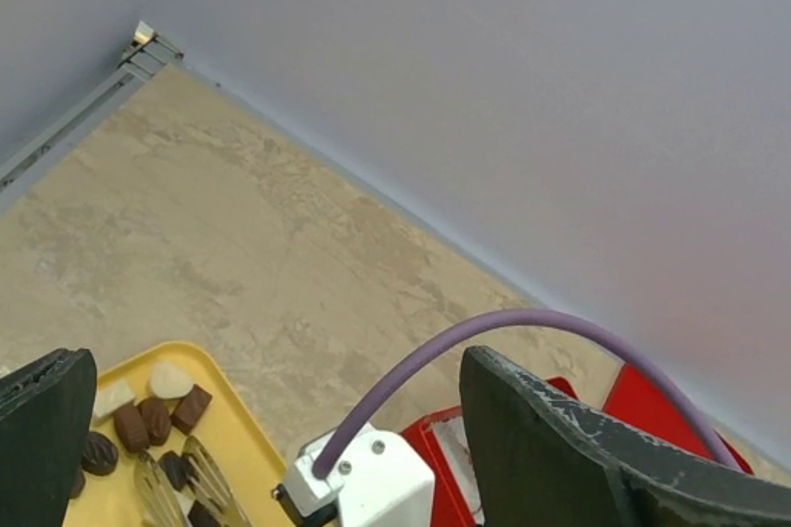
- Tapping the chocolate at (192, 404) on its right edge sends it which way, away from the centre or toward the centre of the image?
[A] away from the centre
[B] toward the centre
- A
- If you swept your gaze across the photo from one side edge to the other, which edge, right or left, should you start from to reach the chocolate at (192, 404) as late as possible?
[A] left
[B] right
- B
